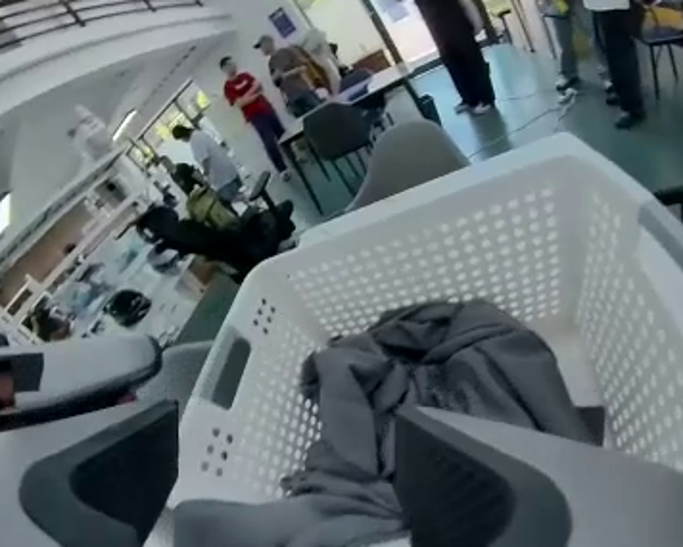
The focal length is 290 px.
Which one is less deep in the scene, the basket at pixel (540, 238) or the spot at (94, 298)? the basket at pixel (540, 238)
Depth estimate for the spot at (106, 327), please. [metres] 1.960 m
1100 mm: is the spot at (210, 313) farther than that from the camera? yes
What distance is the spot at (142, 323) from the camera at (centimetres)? 222.7 cm
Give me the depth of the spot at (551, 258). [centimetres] 28.5 cm
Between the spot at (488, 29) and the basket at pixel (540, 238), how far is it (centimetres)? 536.1 cm
